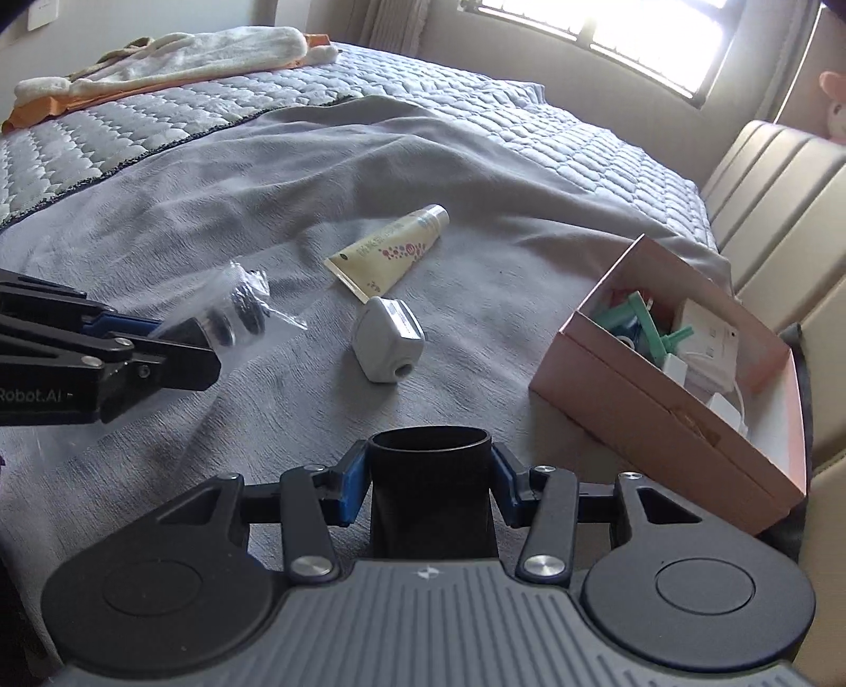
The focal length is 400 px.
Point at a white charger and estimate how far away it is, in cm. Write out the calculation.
Position in the image: (389, 339)
Edge pixels: (367, 304), (406, 374)
Apparent size = sqrt((406 - 367)^2 + (374 - 304)^2) = 80 px
Actual size: about 4.7 cm
Depth = focal length * actual size / apparent size = 400 * 4.7 / 80 = 23.5 cm
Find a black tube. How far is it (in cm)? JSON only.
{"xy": [430, 486], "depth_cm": 11.0}
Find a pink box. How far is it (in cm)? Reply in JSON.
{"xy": [650, 407], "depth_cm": 19.9}
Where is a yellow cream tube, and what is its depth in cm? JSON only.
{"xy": [389, 251], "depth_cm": 27.9}
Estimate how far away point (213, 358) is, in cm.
14.5
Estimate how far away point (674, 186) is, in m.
0.80
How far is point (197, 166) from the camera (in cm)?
32.5
